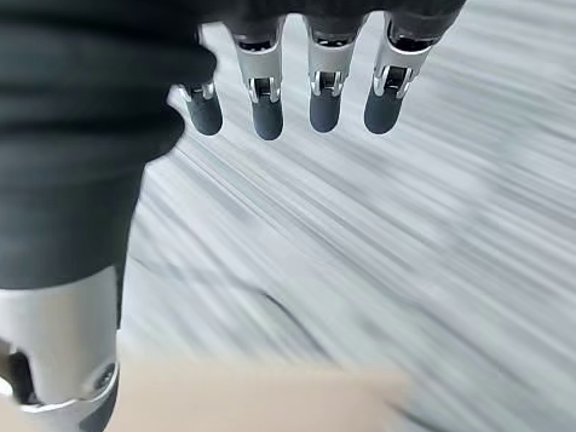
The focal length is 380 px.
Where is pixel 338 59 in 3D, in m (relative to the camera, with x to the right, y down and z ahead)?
(0.018, -0.059, 0.146)

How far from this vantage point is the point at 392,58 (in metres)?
0.136

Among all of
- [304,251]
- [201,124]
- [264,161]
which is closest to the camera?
[201,124]

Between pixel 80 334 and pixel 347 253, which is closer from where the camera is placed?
pixel 80 334

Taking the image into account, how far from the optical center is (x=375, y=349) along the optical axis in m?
0.661

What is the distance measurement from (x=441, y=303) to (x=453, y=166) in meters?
0.246

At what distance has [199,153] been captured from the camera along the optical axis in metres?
1.010

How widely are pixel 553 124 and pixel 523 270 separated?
0.256 m

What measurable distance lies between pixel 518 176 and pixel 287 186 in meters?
0.415

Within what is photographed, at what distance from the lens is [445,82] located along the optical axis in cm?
78.1

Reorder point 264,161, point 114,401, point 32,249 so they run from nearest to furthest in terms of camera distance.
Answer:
1. point 32,249
2. point 114,401
3. point 264,161

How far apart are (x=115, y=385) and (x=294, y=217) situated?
72.2 centimetres

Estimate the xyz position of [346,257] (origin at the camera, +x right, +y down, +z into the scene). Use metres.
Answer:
(0.109, 0.078, 0.733)

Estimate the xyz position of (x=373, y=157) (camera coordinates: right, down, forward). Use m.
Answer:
(0.168, -0.116, 0.781)

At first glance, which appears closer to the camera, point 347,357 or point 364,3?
point 364,3

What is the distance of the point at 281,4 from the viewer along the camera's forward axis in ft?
0.246

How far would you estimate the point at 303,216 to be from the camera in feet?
2.632

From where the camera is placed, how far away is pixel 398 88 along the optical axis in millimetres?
157

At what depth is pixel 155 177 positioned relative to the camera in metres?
1.062

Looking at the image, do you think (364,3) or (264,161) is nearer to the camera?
(364,3)

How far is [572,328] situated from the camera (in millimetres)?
565

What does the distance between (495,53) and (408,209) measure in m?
0.345

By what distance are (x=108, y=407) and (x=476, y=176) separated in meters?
0.718
